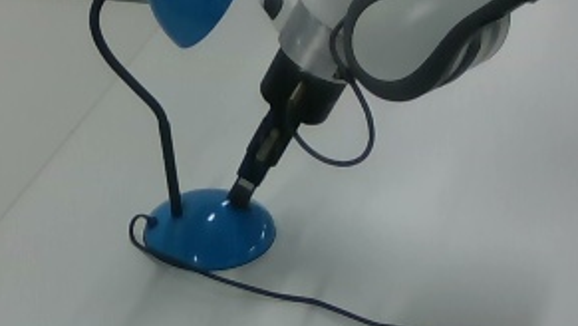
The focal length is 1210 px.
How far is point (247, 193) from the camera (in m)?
1.241
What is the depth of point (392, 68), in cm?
97.9
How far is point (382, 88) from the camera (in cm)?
100.1
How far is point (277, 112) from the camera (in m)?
1.160
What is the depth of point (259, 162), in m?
1.165
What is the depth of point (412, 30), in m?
0.962
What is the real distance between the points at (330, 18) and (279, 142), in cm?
13.4
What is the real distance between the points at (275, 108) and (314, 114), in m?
0.038
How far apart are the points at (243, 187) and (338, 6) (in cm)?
22.7
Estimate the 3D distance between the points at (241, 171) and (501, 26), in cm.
28.6
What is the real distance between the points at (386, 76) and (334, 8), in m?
0.131
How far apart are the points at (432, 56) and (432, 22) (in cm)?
2.7
